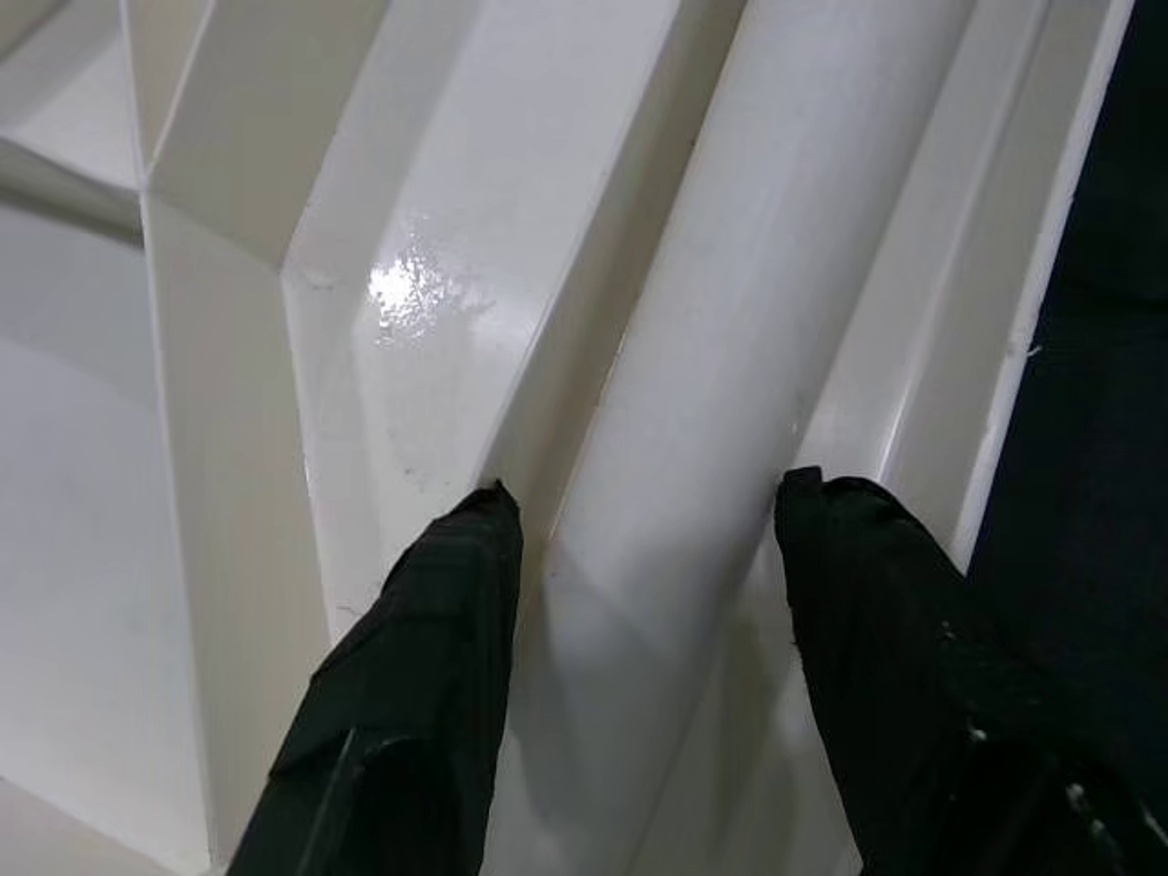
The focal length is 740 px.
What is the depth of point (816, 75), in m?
0.105
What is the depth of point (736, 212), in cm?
10.3
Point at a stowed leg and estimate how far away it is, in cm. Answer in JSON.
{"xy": [730, 364], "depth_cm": 10.1}
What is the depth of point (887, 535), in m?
0.079
